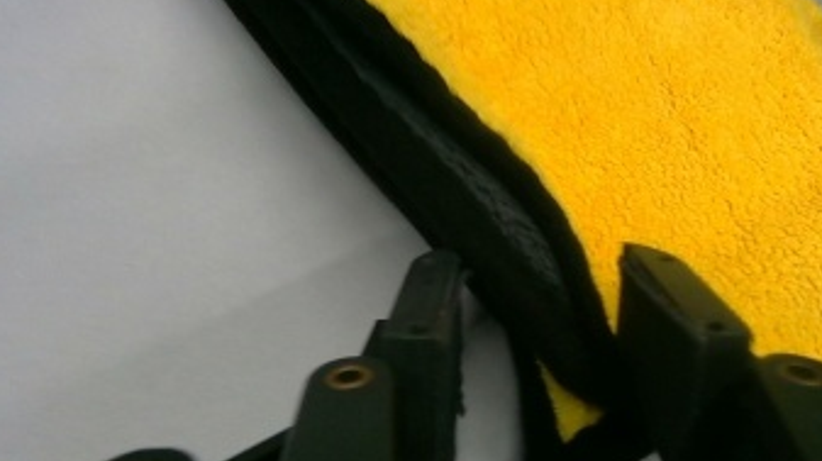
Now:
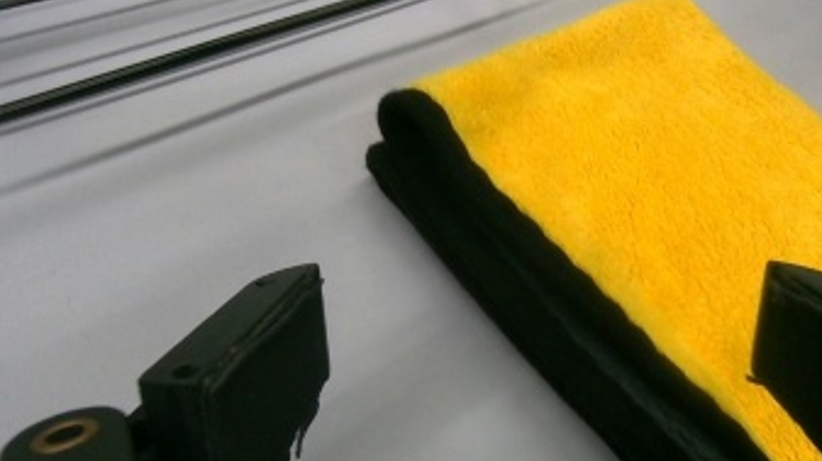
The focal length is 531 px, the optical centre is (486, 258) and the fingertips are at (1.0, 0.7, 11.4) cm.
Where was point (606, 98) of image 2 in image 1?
out of view
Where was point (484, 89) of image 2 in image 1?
out of view
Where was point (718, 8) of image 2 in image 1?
out of view
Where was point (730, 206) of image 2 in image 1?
out of view
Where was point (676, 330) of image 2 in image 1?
[494, 101]
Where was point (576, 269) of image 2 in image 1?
[387, 28]
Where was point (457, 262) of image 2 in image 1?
[260, 28]
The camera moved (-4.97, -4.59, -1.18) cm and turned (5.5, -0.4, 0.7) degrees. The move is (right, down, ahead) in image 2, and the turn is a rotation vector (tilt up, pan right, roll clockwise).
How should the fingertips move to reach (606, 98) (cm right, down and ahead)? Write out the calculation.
In image 1: out of view, so can't triangulate
Depth ≈ 18.2 cm
Right of the camera = (x − centre x) × depth / focal length = (606 − 486) × 18.2 / 531 = 4.1 cm
Down from the camera = (y − centre y) × depth / focal length = (98 − 258) × 18.2 / 531 = -5.5 cm
From the fingertips = (right, down, depth) − fingertips = (4.1, -5.5, 18.2) − (1.0, 0.7, 11.4) = (3.1, -6.2, 6.8) cm
Between the fingers? no
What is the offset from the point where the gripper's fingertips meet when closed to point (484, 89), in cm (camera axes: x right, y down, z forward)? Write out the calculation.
In image 1: out of view, so can't triangulate
Depth ≈ 16.8 cm
Right of the camera = (x − centre x) × depth / focal length = (484 − 486) × 16.8 / 531 = -0.1 cm
Down from the camera = (y − centre y) × depth / focal length = (89 − 258) × 16.8 / 531 = -5.3 cm
From the fingertips = (right, down, depth) − fingertips = (-0.1, -5.3, 16.8) − (1.0, 0.7, 11.4) = (-1.1, -6.0, 5.4) cm
Between the fingers? no
